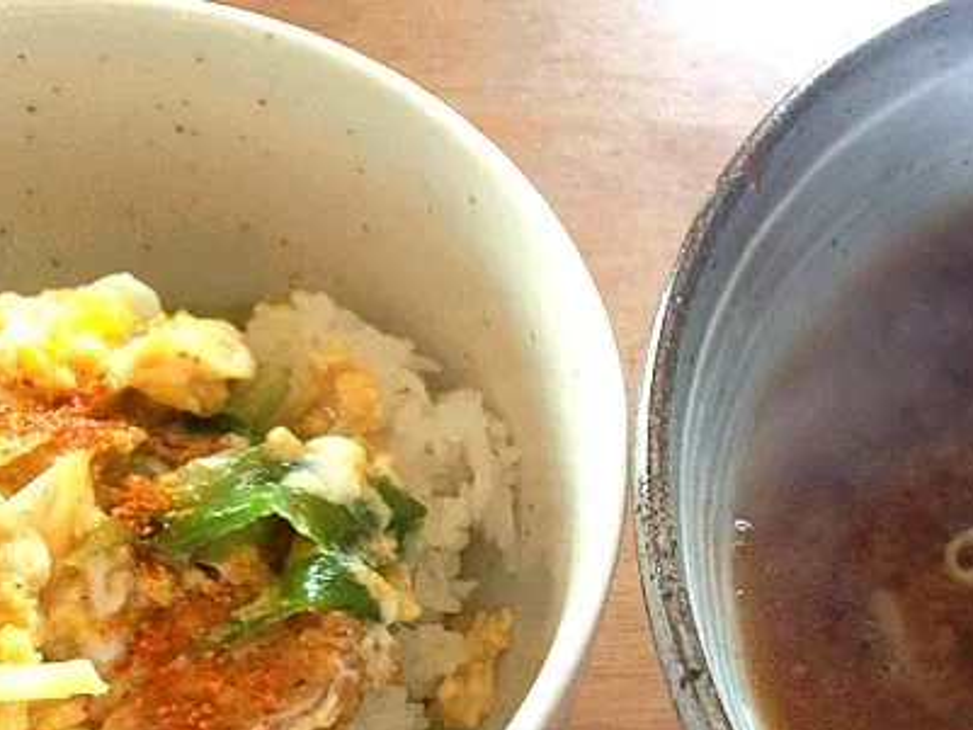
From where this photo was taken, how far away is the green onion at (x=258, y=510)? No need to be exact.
13 inches
